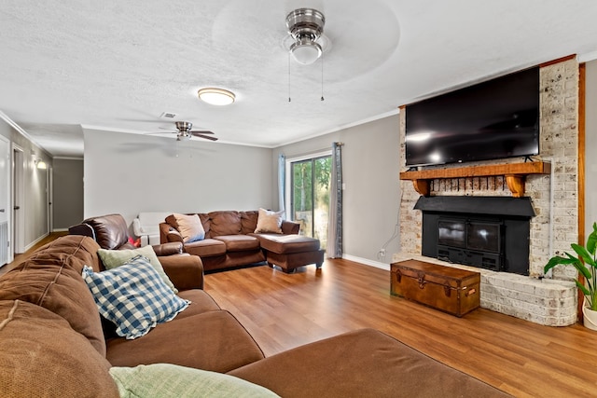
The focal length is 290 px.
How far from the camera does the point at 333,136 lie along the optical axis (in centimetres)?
552

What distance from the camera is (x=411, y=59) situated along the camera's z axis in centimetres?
270

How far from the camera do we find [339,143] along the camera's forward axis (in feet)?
17.3

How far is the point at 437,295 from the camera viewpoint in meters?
2.94

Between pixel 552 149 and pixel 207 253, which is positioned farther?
pixel 207 253

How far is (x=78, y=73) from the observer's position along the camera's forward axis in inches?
116

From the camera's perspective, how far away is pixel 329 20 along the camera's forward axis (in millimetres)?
2084

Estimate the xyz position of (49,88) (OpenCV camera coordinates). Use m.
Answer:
(-2.84, -1.27, 3.32)

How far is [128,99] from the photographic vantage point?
3.74m

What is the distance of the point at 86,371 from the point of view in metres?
0.62

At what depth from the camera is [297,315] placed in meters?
2.85

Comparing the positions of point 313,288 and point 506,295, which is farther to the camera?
point 313,288

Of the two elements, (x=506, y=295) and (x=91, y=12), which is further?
(x=506, y=295)

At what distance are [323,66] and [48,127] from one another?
5252 mm

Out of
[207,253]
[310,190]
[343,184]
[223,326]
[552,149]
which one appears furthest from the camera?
[310,190]

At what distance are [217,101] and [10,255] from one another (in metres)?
4.89

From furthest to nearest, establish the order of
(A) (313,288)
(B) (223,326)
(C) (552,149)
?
(A) (313,288) > (C) (552,149) > (B) (223,326)

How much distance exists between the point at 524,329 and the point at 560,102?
2.11 meters

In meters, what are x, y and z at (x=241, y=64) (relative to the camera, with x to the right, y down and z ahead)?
(-0.55, -1.29, 2.79)

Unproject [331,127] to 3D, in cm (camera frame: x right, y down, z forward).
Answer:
(61, -133, 536)

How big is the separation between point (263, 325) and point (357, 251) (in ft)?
9.00

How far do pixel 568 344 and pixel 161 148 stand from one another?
20.8 feet

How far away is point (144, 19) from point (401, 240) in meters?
3.80
